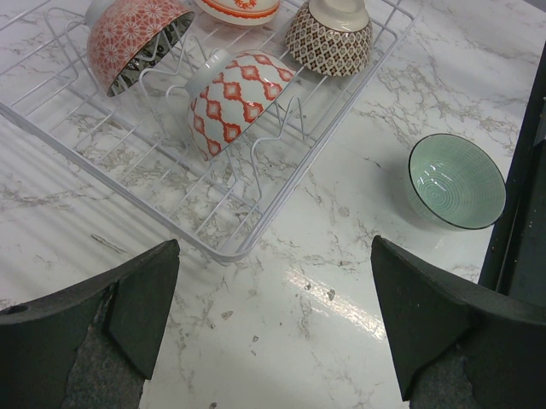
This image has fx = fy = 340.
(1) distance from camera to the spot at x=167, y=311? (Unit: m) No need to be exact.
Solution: The spot at x=167, y=311 sits about 0.14 meters away.
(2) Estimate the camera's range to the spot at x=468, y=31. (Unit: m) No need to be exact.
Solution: Around 0.55 meters.
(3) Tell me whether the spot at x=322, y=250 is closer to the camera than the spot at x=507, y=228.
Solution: yes
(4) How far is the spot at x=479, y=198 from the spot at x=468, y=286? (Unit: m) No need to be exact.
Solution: My estimate is 0.33 meters.
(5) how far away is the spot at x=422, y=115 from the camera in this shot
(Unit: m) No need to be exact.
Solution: Around 0.45 meters.
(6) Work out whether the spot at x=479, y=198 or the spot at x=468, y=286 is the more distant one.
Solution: The spot at x=479, y=198 lies farther out.
